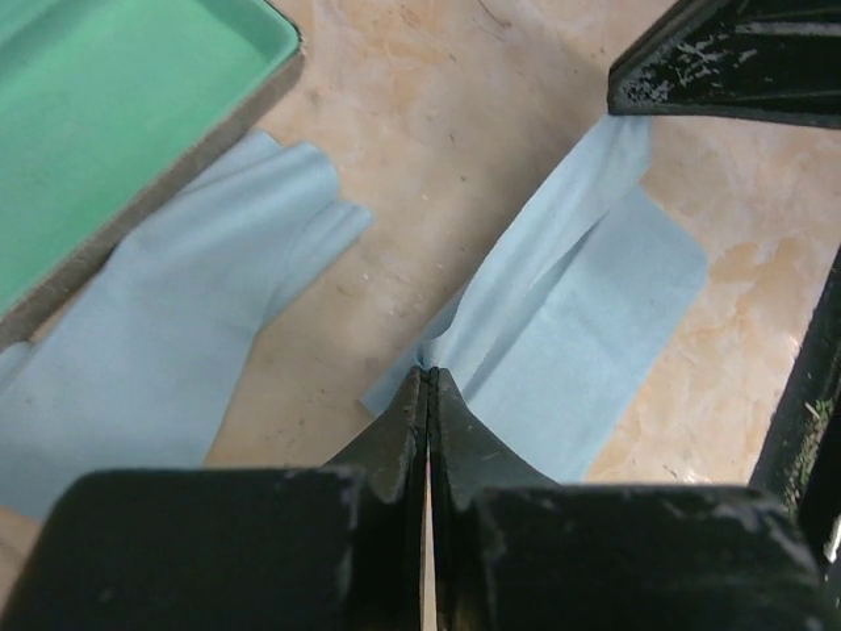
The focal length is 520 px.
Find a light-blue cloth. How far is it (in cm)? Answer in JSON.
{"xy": [126, 387], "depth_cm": 14.0}
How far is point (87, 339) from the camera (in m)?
0.14
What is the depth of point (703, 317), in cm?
20.5
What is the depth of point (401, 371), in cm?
17.2
